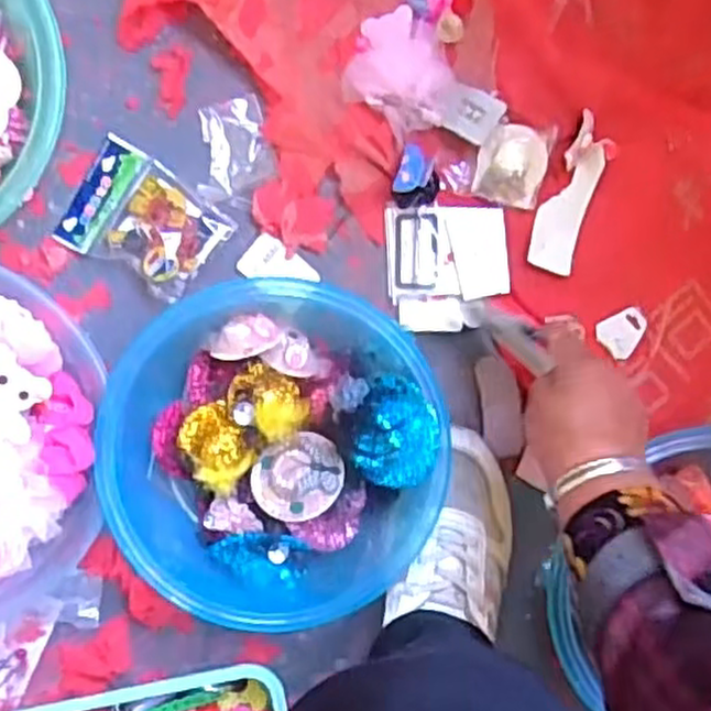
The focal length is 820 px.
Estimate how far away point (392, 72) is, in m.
0.56
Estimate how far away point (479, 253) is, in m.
0.60
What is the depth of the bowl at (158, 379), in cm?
55.7
